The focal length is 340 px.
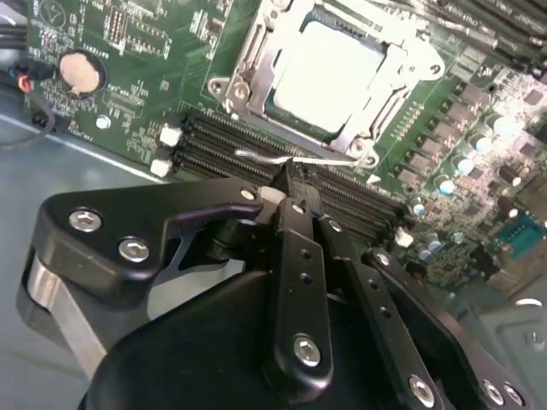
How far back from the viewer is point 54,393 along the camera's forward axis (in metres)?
0.103

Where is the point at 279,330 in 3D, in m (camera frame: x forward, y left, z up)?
(0.064, -0.001, -0.024)

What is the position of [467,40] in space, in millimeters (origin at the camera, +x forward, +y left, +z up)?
(156, -91, 76)

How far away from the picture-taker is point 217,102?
18.1 centimetres

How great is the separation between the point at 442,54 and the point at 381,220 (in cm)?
9.8

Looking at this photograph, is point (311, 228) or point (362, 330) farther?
point (311, 228)

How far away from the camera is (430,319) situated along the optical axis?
9.7 centimetres

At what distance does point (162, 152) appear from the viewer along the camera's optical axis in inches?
7.08

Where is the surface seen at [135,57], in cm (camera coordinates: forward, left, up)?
(17.1, 6.9, 7.4)

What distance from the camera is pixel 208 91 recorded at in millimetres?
178

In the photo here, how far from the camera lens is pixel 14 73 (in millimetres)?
161

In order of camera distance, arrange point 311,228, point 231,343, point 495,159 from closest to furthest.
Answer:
point 231,343 → point 311,228 → point 495,159

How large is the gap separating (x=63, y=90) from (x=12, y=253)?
9.6cm

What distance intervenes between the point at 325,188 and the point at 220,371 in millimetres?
154

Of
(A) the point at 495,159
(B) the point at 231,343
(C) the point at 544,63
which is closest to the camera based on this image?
(B) the point at 231,343

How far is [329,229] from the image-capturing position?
12.0cm

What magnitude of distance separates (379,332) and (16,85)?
0.760 ft

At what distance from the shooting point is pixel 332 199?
207 mm

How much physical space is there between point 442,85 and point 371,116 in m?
0.038

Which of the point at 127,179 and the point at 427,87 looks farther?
the point at 127,179

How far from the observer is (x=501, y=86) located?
0.167 m

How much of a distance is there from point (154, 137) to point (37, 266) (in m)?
0.136

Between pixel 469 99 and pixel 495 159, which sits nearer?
pixel 469 99
